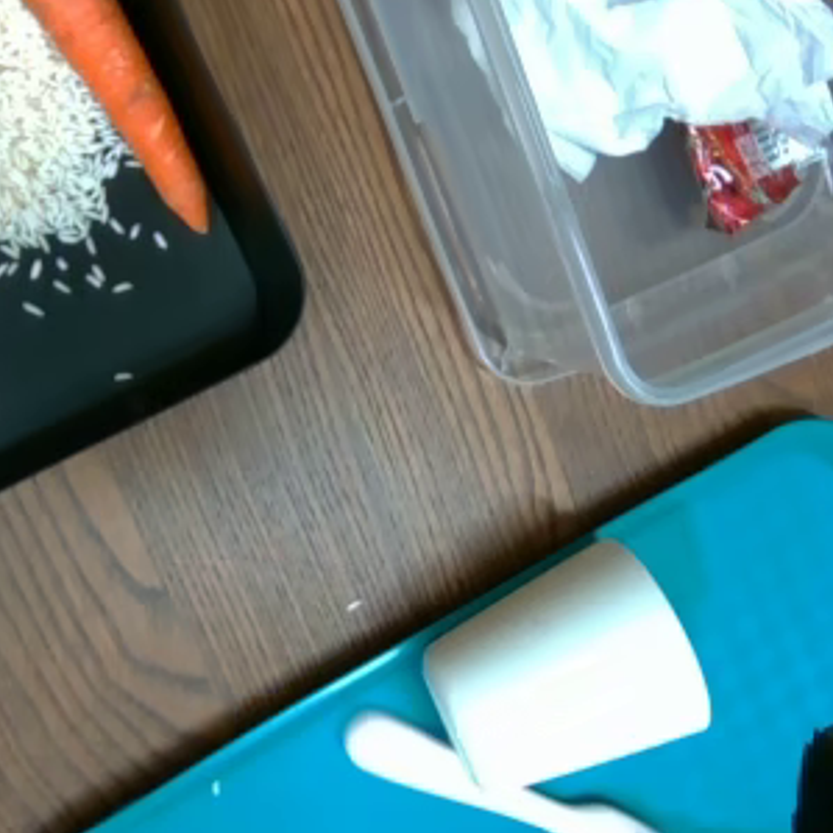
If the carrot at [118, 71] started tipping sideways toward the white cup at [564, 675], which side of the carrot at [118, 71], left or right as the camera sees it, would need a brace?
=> Right
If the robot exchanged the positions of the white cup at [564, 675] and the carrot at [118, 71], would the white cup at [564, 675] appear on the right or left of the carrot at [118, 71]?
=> Left
